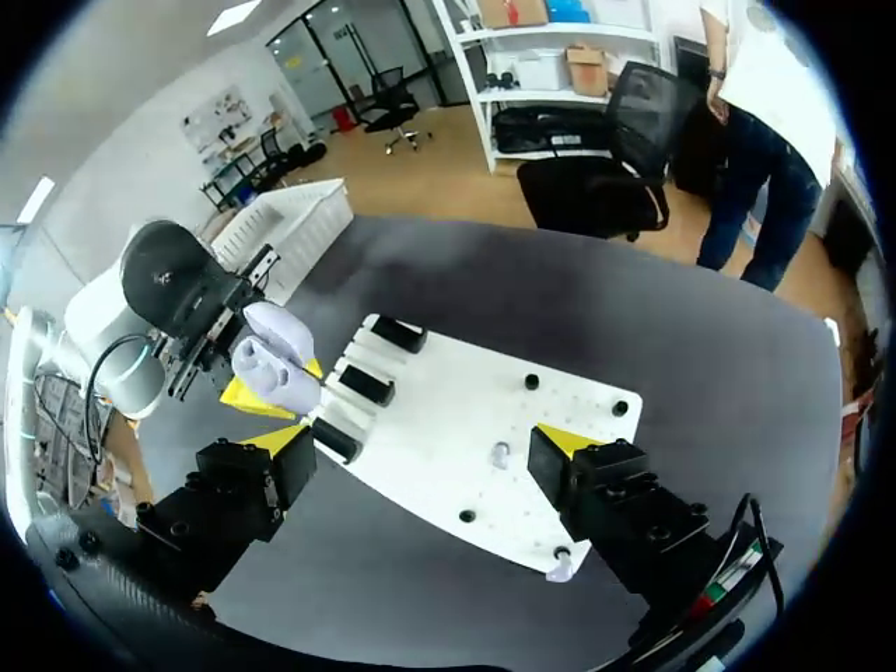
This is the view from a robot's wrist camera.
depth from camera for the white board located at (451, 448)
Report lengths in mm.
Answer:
231 mm
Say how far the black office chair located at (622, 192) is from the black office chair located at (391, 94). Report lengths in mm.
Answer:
2346 mm
